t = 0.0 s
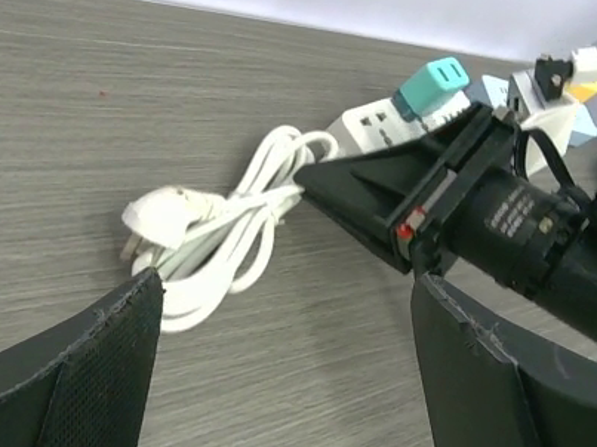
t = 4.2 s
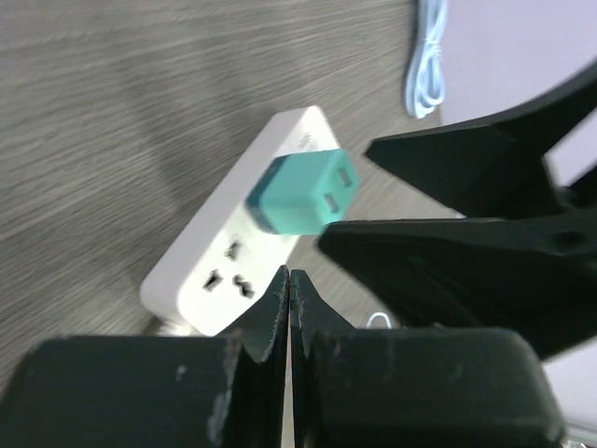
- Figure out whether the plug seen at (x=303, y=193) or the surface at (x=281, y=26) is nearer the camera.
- The plug seen at (x=303, y=193).
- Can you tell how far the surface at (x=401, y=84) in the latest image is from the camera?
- Approx. 42.9 cm.
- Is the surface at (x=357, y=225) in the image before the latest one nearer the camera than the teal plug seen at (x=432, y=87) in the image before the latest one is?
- Yes.
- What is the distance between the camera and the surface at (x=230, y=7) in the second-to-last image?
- Approx. 46.1 cm.
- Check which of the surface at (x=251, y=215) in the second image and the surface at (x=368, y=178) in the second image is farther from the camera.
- The surface at (x=368, y=178) in the second image.
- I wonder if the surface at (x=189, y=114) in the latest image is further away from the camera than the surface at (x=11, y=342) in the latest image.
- Yes.
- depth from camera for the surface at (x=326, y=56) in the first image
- Approx. 48.6 cm.
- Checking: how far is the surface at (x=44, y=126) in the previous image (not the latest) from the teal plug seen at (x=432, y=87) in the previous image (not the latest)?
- Approx. 28.5 cm.
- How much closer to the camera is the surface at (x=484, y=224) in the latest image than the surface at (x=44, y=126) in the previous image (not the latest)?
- 21.3 cm.
